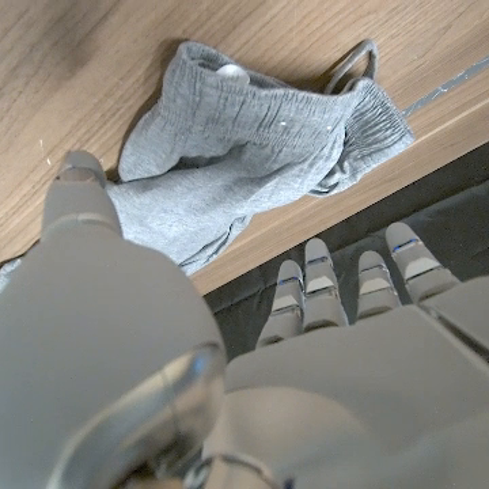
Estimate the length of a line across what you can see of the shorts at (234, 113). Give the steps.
True size ≈ 13.2 cm
Edges: (195, 43), (284, 203)
Apparent size = √((284 - 195)² + (203 - 43)²) = 183 px
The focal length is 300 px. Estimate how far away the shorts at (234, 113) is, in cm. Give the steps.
Distance = focal length × true size / apparent size = 300 × 13.2 / 183 = 21.6 cm
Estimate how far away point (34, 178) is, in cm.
22.9
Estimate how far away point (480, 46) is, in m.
0.282
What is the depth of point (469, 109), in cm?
38.4
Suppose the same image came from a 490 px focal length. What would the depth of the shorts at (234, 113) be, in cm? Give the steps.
Distance = focal length × true size / apparent size = 490 × 13.2 / 183 = 35.3 cm
